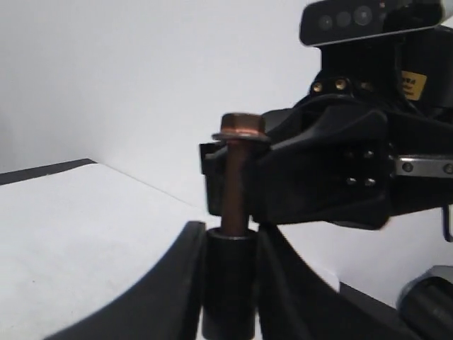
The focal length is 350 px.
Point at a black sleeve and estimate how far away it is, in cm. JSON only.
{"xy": [228, 283], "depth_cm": 10.5}
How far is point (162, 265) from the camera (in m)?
0.09
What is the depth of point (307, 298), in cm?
7.3
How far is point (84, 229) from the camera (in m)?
0.57
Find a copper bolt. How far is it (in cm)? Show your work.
Location: (233, 183)
Edges: (237, 112), (246, 230)
Size in the image = √((246 − 237)² + (230 − 112)²) = 118 px
True size ≈ 3.8 cm
Depth = focal length × true size / size in the image = 350 × 3.8 / 118 = 11.3 cm
